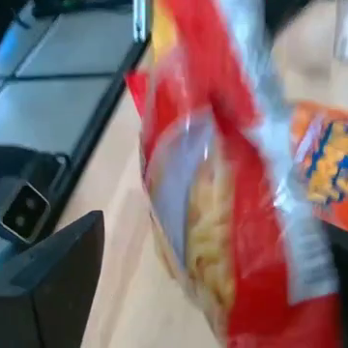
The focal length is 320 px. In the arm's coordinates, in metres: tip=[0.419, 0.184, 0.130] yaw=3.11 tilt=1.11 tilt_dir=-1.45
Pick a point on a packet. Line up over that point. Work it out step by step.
Packet: pixel (221, 242)
Where the gripper would land: (186, 226)
Gap right in the picture ≈ 0.013 m
Gap up in the picture ≈ -0.024 m
Picture right, in the arm's axes = (cos(yaw), sin(yaw)) = (cos(3.11), sin(3.11)) = (-1.000, 0.032)
Picture up, in the arm's axes = (-sin(yaw), cos(yaw)) = (-0.032, -1.000)
Move = gap right × picture right + gap up × picture up = 0.013 × (-1.000, 0.032) + (-0.024) × (-0.032, -1.000) = (-0.012, 0.024) m
Target = tip + move = (0.419, 0.184) + (-0.012, 0.024) = (0.407, 0.208) m
Distance to move = √((-0.012)² + 0.024²) = 0.027 m
Already lined up (within 0.02 m)? 0.027 ≥ 0.02, so no
